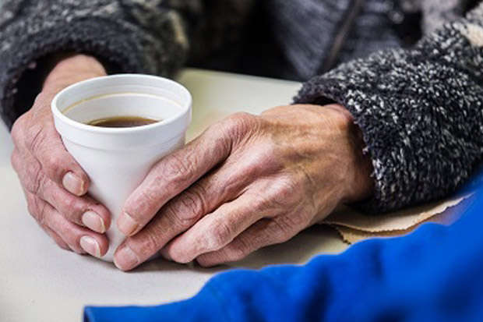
1. The white styrofoam cup less wide than 34 mm? Yes or no?
no
2. real length of the white styrofoam cup in mm? Number only.
100
3. What's the camera's distance to the white styrofoam cup in mm? Number only.
535
